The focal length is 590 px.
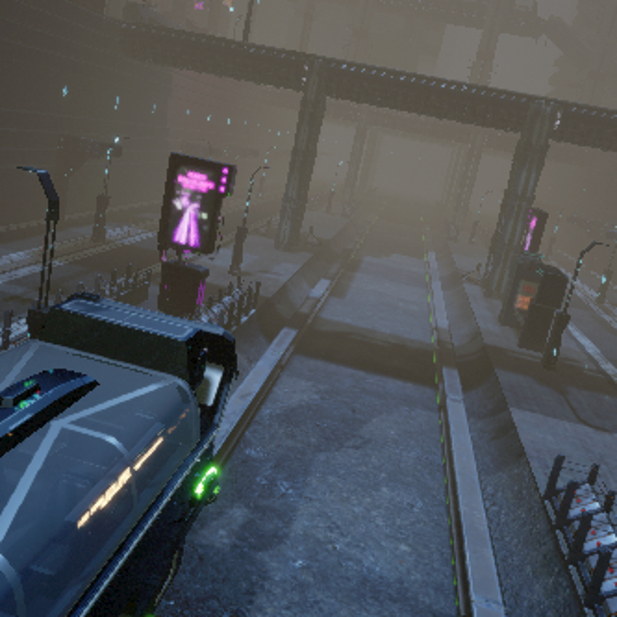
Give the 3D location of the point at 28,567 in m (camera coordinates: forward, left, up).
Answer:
(6.07, 2.73, -2.49)

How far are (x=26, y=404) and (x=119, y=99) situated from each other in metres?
36.7

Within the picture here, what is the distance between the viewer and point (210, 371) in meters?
9.06

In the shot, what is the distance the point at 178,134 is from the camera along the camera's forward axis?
48819mm

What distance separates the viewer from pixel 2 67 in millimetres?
27313

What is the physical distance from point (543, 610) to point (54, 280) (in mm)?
20007

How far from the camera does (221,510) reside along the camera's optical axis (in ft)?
46.3

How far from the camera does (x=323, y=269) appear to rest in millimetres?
39375

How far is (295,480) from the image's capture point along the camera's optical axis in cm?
1582

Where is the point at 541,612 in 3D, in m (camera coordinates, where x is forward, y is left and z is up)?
(12.42, -4.67, -5.99)

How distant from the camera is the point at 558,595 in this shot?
12.5m

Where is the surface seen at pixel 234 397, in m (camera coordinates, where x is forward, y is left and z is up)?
(17.96, 2.20, -2.54)

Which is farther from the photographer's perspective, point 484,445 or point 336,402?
point 336,402

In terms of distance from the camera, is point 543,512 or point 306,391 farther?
point 306,391

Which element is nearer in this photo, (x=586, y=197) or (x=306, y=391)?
(x=306, y=391)

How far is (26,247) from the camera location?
27.5 m

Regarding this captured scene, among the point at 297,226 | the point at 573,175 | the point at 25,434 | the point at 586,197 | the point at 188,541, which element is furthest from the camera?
the point at 573,175

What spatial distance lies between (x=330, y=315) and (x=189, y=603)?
1990 cm

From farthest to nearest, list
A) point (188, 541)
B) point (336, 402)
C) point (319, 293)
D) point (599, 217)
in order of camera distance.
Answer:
1. point (599, 217)
2. point (319, 293)
3. point (336, 402)
4. point (188, 541)

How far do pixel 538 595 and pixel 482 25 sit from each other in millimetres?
79221

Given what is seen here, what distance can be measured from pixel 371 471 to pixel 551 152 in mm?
58960

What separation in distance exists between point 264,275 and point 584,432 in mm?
17202

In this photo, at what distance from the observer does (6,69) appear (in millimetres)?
27593
